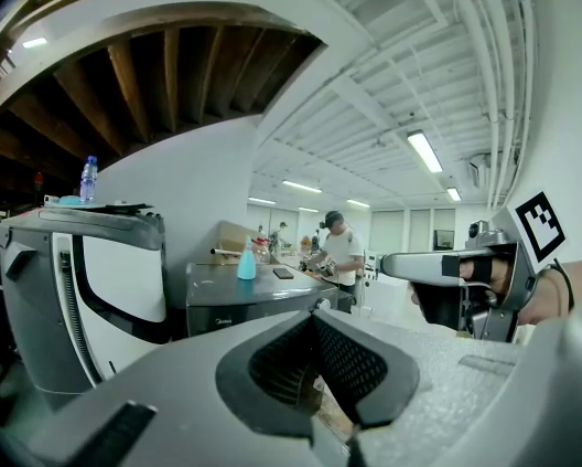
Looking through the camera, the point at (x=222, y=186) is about 1.810 m away.
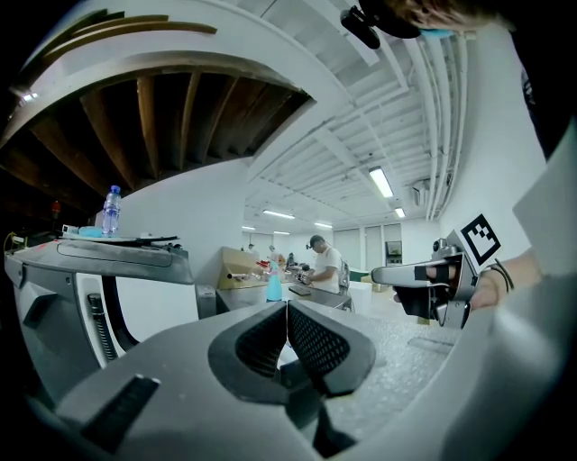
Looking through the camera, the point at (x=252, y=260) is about 1.834 m away.
